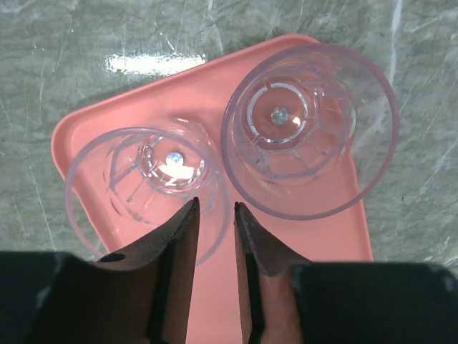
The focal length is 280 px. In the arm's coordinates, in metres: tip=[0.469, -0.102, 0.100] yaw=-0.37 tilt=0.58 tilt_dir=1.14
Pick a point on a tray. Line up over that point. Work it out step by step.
Tray: pixel (300, 240)
Spot straight below the gripper: (217, 166)
Error right in the image ≈ 0.075 m
Error up in the image ≈ -0.072 m
Image right, in the arm's axes = (cos(yaw), sin(yaw)) = (cos(-0.37), sin(-0.37)) = (0.932, -0.362)
Image up, in the arm's axes = (-sin(yaw), cos(yaw)) = (0.362, 0.932)
Move = error right × image right + error up × image up = 0.075 × (0.932, -0.362) + (-0.072) × (0.362, 0.932) = (0.044, -0.094) m
Goal = tip + move = (0.469, -0.102) + (0.044, -0.094) = (0.513, -0.196) m
Length of the move = √(0.044² + (-0.094)²) = 0.104 m
Lined up to begin with (within 0.02 m)? 0.104 ≥ 0.02, so no
